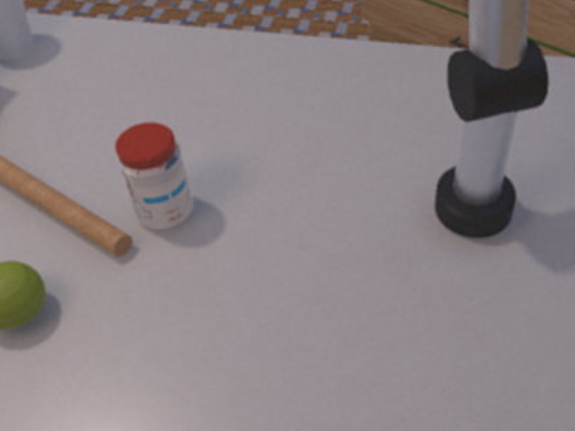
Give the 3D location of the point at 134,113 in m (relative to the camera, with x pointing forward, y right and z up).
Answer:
(0.875, -0.192, 0.129)

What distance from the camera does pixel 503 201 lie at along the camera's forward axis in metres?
0.686

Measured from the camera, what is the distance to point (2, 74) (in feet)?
3.118

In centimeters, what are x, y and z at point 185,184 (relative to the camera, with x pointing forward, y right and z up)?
(72.1, -10.5, 3.3)

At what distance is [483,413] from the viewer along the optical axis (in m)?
0.578

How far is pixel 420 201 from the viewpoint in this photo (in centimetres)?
74.1

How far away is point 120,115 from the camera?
0.875 metres

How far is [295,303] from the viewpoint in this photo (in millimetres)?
668

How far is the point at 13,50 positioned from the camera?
96.0 cm

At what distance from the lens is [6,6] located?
91.0cm

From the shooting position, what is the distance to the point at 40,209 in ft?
2.548
